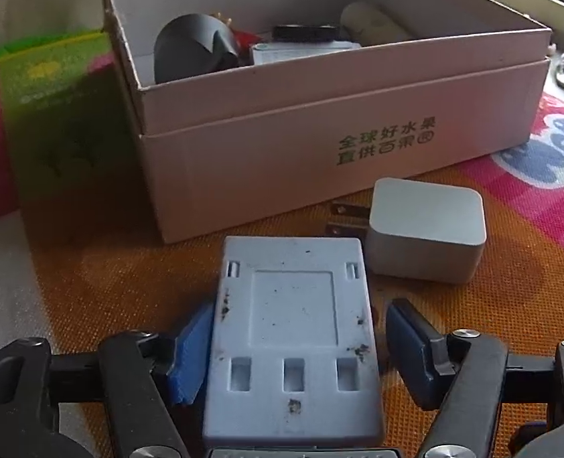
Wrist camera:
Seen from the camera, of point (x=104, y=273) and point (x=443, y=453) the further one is point (x=104, y=273).
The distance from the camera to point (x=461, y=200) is 0.183 m.
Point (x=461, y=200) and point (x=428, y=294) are 0.038 m apart.
